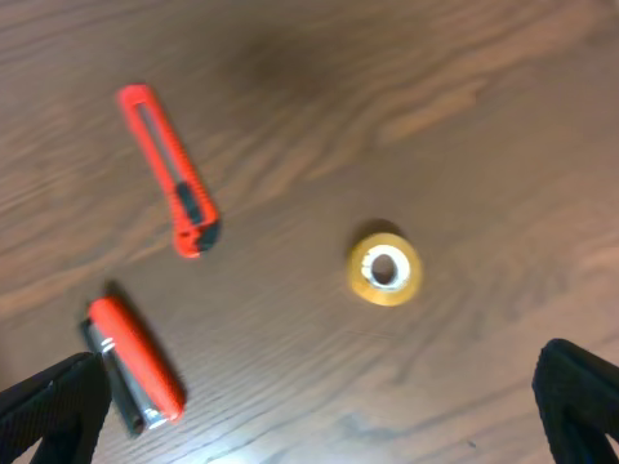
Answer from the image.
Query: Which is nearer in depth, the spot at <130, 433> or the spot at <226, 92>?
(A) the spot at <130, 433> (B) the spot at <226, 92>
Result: (A)
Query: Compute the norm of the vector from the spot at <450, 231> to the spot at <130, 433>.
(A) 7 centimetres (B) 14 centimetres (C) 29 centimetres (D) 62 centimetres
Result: (C)
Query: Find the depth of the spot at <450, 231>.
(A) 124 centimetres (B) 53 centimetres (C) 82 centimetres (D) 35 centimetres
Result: (D)
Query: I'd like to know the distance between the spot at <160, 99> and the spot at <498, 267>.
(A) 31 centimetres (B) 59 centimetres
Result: (A)
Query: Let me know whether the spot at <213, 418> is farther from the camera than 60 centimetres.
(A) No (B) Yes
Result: (A)
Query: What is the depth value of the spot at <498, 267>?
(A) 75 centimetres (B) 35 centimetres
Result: (B)
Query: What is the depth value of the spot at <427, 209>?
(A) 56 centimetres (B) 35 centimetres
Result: (B)
